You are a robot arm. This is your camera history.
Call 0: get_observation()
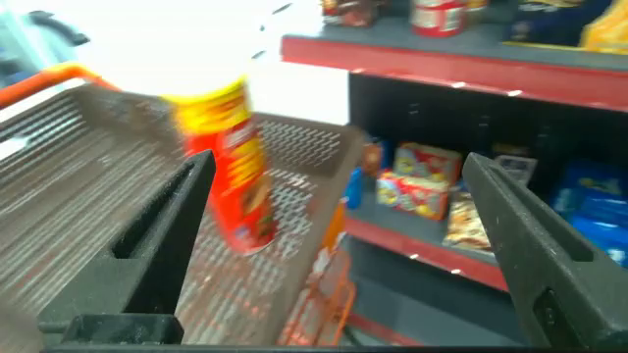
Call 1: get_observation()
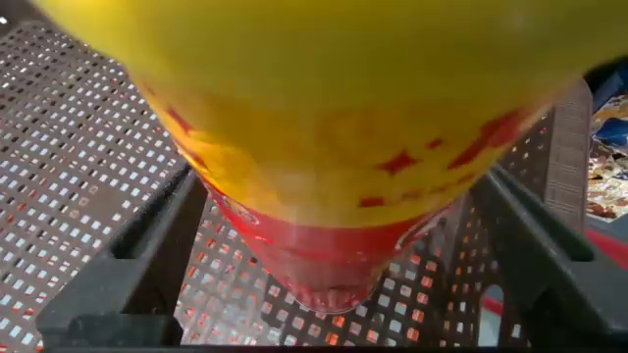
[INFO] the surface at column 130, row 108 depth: 284 mm
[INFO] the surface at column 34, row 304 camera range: 223 mm
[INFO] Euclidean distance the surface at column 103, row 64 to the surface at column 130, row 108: 60 mm
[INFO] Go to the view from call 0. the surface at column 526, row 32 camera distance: 429 mm
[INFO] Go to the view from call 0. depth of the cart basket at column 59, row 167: 512 mm
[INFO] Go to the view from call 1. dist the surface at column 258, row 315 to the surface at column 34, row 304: 158 mm
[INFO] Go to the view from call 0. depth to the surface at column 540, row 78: 407 mm
